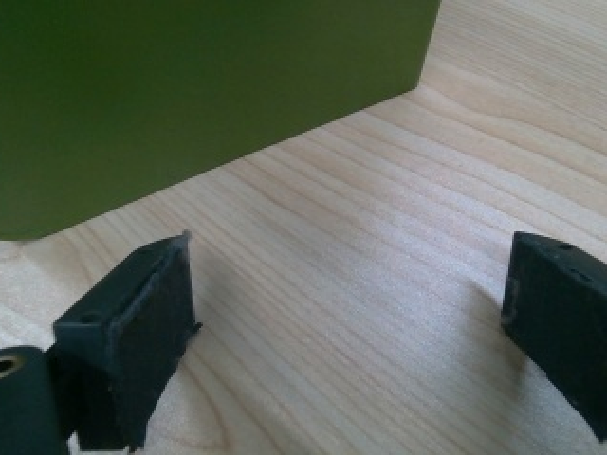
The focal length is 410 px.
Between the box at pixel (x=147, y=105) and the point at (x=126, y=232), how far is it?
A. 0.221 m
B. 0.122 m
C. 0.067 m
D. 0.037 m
D. 0.037 m
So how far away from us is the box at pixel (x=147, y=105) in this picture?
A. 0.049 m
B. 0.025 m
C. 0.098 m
C. 0.098 m
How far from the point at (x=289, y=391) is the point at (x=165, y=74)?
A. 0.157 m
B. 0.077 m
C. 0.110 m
B. 0.077 m
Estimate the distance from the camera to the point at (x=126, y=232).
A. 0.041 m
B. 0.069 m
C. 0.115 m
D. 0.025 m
C. 0.115 m
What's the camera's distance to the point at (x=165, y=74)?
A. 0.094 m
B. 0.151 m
A. 0.094 m
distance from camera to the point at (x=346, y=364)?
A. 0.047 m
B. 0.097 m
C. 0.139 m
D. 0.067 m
B. 0.097 m
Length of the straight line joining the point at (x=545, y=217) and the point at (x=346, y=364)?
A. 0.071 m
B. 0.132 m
A. 0.071 m
